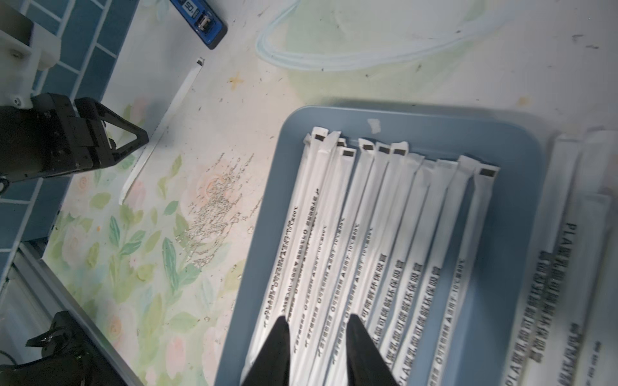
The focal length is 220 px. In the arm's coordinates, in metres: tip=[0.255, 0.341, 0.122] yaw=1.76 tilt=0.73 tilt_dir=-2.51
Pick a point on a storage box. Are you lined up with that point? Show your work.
Storage box: pixel (501, 140)
Spot straight below the gripper: (352, 282)
Gap right in the image ≈ 0.113 m
Gap up in the image ≈ 0.102 m
Image right, in the arm's axes = (cos(yaw), sin(yaw)) = (cos(1.76), sin(1.76)) = (-0.188, 0.982)
Image up, in the arm's axes = (-sin(yaw), cos(yaw)) = (-0.982, -0.188)
Move = gap right × image right + gap up × image up = 0.113 × (-0.188, 0.982) + 0.102 × (-0.982, -0.188) = (-0.121, 0.092) m
Target = tip + move = (0.255, 0.341) + (-0.121, 0.092) = (0.134, 0.433) m
Length of the move = √((-0.121)² + 0.092²) = 0.152 m
Lined up (within 0.02 m)? 0.152 ≥ 0.02, so no
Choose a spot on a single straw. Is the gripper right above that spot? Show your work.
Single straw: pixel (167, 113)
Spot straight below the gripper: (352, 282)
Gap right in the image ≈ -0.273 m
Gap up in the image ≈ 0.207 m
Image right, in the arm's axes = (cos(yaw), sin(yaw)) = (cos(1.76), sin(1.76)) = (-0.188, 0.982)
Image up, in the arm's axes = (-sin(yaw), cos(yaw)) = (-0.982, -0.188)
Move = gap right × image right + gap up × image up = -0.273 × (-0.188, 0.982) + 0.207 × (-0.982, -0.188) = (-0.152, -0.307) m
Target = tip + move = (0.255, 0.341) + (-0.152, -0.307) = (0.103, 0.034) m
Length of the move = √((-0.152)² + (-0.307)²) = 0.343 m
Lined up (within 0.02 m)? 0.343 ≥ 0.02, so no
